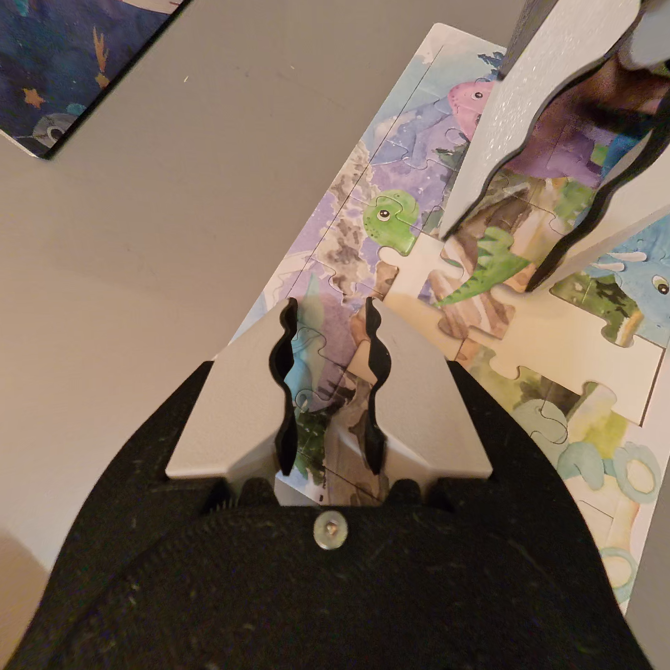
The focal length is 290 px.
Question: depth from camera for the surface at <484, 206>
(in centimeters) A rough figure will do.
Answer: about 17cm

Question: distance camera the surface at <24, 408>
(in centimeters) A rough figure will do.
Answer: about 14cm

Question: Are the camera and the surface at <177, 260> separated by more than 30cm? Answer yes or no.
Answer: no

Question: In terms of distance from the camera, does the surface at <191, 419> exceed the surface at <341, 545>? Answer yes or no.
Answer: yes

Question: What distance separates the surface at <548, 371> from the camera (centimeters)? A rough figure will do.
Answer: about 15cm

